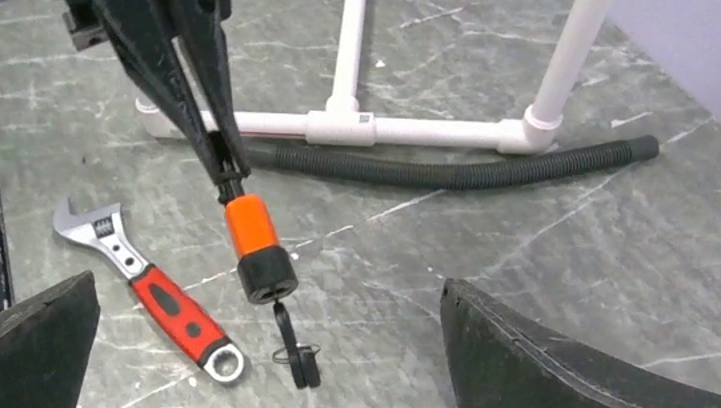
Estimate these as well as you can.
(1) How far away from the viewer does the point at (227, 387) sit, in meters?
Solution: 0.461 meters.
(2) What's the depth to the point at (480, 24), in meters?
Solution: 0.705 meters.
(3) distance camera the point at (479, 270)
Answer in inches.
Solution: 20.8 inches.
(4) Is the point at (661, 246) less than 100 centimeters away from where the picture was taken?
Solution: Yes.
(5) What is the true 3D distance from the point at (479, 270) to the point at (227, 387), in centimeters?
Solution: 24.1 centimeters.
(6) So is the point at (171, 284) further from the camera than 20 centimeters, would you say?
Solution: Yes.
